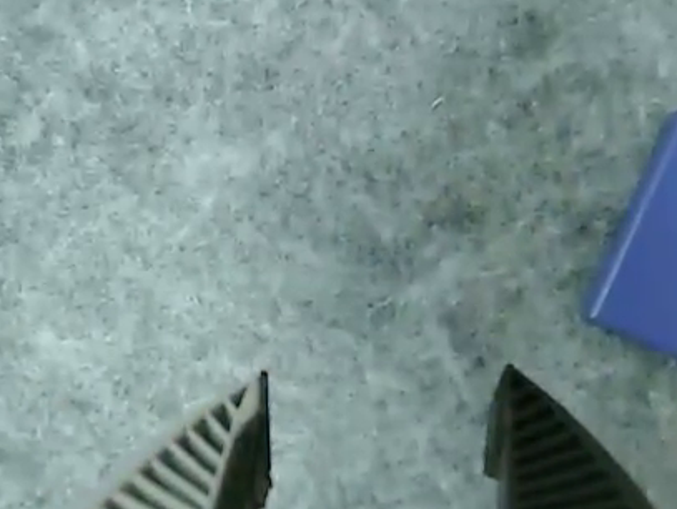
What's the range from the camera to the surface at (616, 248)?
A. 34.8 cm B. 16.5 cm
B
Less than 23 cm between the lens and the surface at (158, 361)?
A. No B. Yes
B
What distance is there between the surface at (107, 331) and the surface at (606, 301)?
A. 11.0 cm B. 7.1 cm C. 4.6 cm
A
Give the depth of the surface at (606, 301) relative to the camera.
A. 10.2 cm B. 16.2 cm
B
